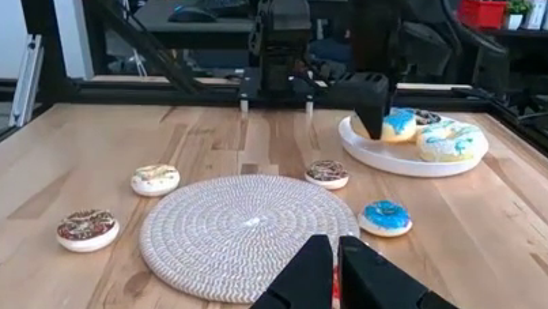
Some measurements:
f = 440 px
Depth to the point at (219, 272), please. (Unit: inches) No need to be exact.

13 in

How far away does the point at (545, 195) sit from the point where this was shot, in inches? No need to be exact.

19 in

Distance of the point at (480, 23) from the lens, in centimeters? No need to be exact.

215 cm

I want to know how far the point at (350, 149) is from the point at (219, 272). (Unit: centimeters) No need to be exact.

27 cm

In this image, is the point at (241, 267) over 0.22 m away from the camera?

yes

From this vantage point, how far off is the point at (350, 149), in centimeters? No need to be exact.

55 cm

